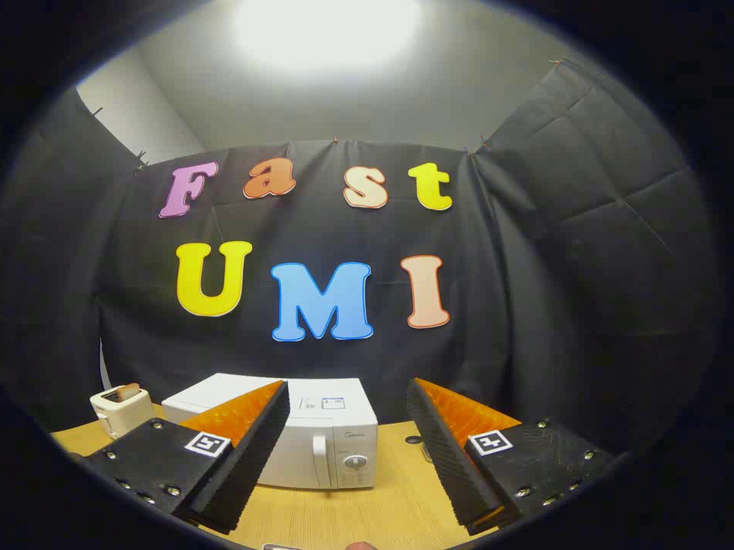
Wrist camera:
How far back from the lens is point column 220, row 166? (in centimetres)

94.2cm

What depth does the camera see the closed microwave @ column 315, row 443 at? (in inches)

11.7in

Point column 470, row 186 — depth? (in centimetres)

99.5cm

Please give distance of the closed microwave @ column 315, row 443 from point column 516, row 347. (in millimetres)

703mm

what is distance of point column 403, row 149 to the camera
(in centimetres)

108.4cm

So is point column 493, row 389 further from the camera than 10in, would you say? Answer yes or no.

yes

